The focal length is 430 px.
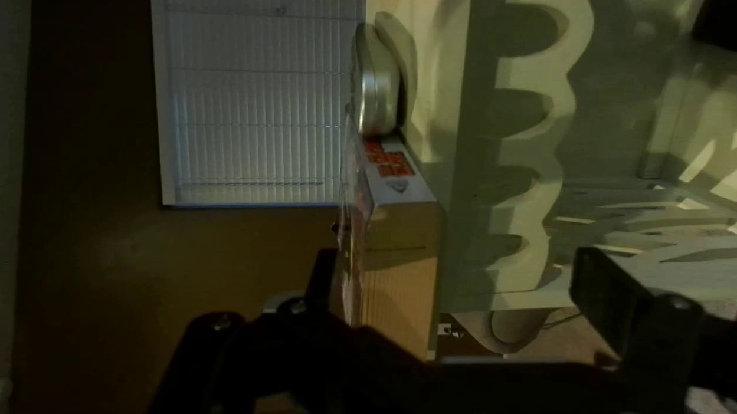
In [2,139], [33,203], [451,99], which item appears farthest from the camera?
[33,203]

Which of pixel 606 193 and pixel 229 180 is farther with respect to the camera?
pixel 229 180

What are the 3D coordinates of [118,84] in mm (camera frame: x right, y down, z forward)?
(-1309, -643, 2302)

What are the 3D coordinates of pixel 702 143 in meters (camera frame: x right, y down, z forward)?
(0.344, -0.066, 0.442)

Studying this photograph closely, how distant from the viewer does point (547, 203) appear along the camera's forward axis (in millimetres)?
241

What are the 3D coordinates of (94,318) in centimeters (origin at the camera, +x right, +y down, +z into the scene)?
(-149.0, 60.8, 237.3)

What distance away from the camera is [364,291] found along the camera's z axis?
0.181 m

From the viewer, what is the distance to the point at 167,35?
7.602 feet

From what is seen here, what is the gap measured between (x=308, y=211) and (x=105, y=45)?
1.350 m

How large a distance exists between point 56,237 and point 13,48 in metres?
0.944

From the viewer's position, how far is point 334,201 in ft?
8.225

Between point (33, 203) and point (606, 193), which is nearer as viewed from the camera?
point (606, 193)

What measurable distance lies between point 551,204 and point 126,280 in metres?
2.601

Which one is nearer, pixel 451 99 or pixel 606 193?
pixel 451 99

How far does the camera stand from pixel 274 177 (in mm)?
2456

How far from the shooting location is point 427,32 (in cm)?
18.7

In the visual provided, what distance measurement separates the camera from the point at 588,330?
6.220 ft

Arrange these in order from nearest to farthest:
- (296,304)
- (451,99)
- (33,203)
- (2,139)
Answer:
(296,304), (451,99), (2,139), (33,203)

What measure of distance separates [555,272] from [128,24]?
2624mm

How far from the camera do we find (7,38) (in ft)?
6.723

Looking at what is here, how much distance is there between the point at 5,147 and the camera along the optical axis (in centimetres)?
210.1

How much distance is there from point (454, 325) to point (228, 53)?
202.9cm

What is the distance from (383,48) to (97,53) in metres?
2.572
